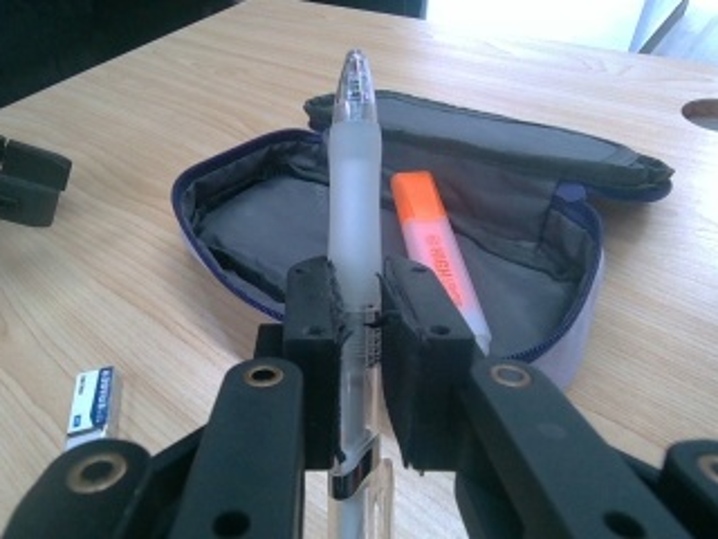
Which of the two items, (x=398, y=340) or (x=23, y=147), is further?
(x=23, y=147)

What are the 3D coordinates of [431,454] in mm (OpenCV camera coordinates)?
(12, 30, 81)

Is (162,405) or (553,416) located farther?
(162,405)

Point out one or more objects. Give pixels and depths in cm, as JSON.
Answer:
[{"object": "open pencil case", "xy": [268, 225], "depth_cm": 28.5}, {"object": "orange highlighter", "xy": [431, 248], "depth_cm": 24.2}]

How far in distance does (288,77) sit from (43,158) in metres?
0.233

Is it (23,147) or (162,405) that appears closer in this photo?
(162,405)

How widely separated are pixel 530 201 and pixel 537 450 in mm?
220

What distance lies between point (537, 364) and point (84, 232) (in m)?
0.283

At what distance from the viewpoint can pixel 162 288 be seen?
268 millimetres

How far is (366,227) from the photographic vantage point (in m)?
0.105

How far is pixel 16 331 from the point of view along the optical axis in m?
0.249

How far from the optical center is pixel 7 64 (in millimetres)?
1020

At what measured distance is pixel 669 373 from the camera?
21.9 centimetres

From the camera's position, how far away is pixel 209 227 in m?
0.279

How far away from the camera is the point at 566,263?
0.253 meters

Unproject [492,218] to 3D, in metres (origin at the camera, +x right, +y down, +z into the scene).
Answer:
(0.072, -0.028, 0.275)

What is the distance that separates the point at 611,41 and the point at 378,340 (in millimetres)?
1903

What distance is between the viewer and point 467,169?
0.912ft
